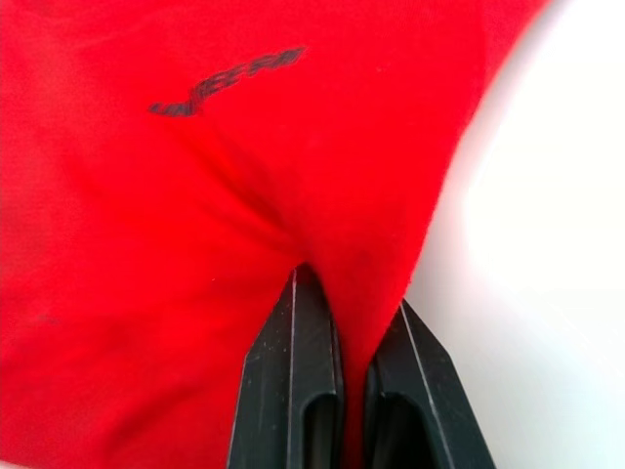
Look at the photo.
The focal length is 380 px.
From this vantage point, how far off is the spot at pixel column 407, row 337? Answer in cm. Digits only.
6.4

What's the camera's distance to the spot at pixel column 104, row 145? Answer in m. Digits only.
0.122

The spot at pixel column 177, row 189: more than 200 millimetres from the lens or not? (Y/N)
N

